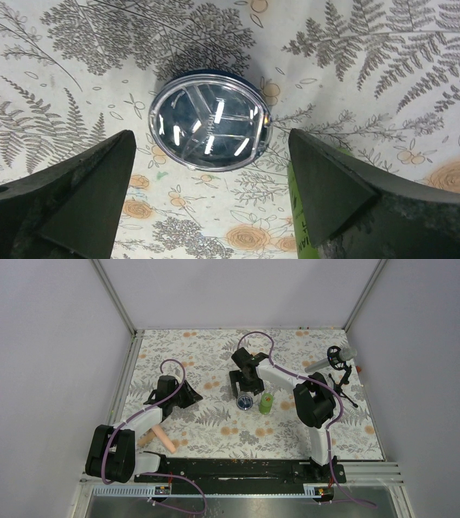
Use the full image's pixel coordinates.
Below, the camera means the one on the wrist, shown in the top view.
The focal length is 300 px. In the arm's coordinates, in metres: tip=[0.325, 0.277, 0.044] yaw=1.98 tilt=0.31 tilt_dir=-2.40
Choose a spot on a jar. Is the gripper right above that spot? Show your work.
Jar: at (209, 120)
Where the gripper would land: (217, 103)
Offset right in the picture ~ -0.005 m
Offset up in the picture ~ -0.012 m
Picture right, in the arm's axes = (cos(yaw), sin(yaw)) = (cos(1.98), sin(1.98)) = (-0.398, 0.917)
Picture up, in the arm's axes = (-sin(yaw), cos(yaw)) = (-0.917, -0.398)
Move = offset right * picture right + offset up * picture up = -0.005 * (-0.398, 0.917) + (-0.012) * (-0.917, -0.398) = (0.013, 0.000) m
Goal = tip + move = (0.325, 0.277) + (0.013, 0.000) = (0.338, 0.277) m
Distance to move = sqrt(0.013**2 + 0.000**2) = 0.013 m
Lined up (within 0.02 m)? 0.013 < 0.02, so yes
